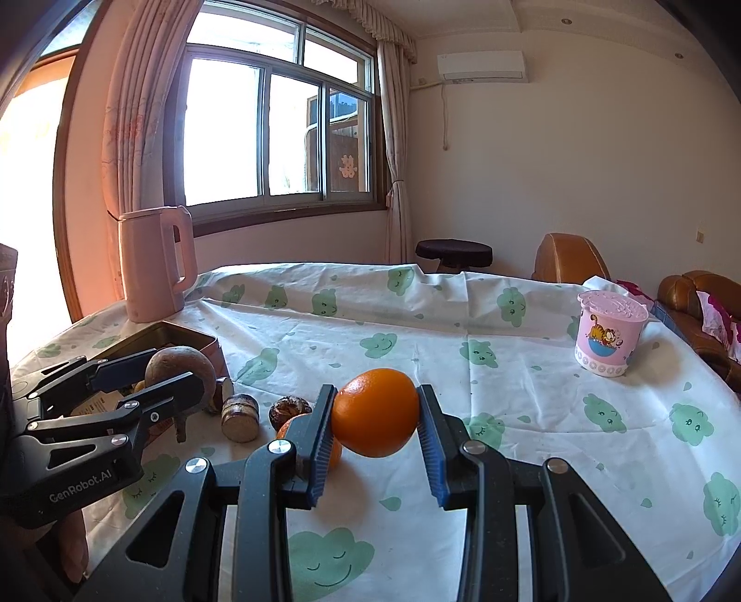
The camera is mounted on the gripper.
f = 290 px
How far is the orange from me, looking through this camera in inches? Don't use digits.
Four inches.
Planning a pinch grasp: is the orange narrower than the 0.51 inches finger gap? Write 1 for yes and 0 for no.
0
